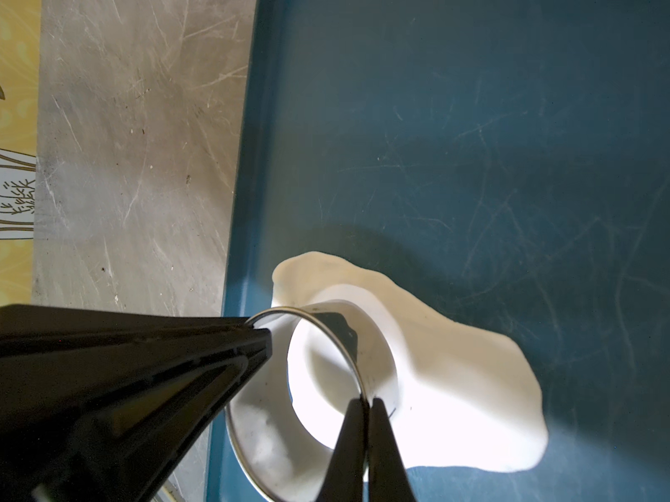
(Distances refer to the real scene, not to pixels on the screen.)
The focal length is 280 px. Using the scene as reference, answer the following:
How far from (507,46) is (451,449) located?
163mm

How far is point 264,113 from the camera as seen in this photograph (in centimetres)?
18.9

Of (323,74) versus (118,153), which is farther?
(118,153)

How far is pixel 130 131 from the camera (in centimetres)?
30.1

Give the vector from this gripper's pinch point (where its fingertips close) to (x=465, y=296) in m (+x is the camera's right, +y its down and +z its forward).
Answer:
(0.048, -0.032, 0.026)

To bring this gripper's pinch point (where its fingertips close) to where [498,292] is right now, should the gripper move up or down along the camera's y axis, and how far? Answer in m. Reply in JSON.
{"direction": "up", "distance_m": 0.035}

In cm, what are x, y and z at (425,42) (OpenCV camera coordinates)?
(4.2, -9.0, 12.8)

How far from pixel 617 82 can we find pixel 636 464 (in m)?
0.126

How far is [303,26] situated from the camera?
0.169m

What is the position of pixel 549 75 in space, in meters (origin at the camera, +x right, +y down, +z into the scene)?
(0.082, -0.063, 0.101)

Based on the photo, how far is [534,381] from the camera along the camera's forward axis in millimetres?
106

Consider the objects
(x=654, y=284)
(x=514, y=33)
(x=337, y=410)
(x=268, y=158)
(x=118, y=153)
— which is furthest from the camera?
(x=118, y=153)

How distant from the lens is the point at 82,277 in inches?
15.09

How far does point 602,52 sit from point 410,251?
9.8 centimetres

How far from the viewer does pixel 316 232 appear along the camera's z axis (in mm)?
166

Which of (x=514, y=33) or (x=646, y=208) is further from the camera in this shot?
(x=514, y=33)

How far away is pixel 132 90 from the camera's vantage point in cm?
29.6

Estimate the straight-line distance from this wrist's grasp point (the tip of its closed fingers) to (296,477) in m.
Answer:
0.054

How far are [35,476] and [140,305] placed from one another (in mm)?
254

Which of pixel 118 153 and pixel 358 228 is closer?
pixel 358 228

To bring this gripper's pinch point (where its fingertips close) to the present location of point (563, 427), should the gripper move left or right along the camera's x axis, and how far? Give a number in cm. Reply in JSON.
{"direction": "right", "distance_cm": 7.9}

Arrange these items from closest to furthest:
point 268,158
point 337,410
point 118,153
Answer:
point 337,410 < point 268,158 < point 118,153

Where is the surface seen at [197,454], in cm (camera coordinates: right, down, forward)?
(-11.4, 16.0, 24.9)

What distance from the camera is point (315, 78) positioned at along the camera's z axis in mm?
165

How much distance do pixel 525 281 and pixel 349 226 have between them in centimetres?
8.6

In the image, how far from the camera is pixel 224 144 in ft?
0.718

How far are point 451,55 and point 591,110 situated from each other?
59mm
